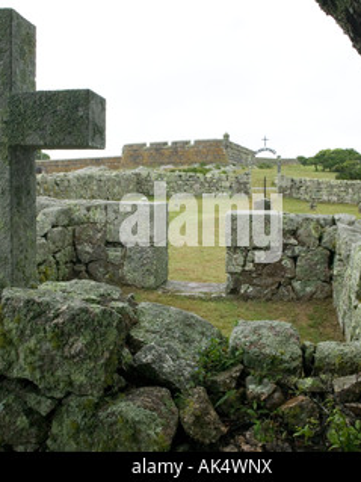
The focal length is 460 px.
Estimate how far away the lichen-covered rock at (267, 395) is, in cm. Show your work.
Edge pixels: (245, 388), (285, 399)
Actual size ~ 21.7 cm
Size in the image = sqrt((285 - 245)**2 + (399 - 388)**2) = 41 px
Distance = focal length * actual size / size in the image = 460 * 21.7 / 41 = 243.5 cm
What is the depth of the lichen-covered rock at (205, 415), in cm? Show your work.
Edge pixels: (185, 391), (214, 443)
Actual size ~ 28.7 cm
Size in the image = sqrt((214 - 185)**2 + (443 - 391)**2) = 60 px
Distance = focal length * actual size / size in the image = 460 * 28.7 / 60 = 220.0 cm
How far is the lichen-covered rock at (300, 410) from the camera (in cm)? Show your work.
Edge pixels: (280, 418), (318, 405)
Actual size ~ 19.8 cm
Size in the image = sqrt((318 - 280)**2 + (418 - 405)**2) = 40 px
Distance = focal length * actual size / size in the image = 460 * 19.8 / 40 = 227.7 cm
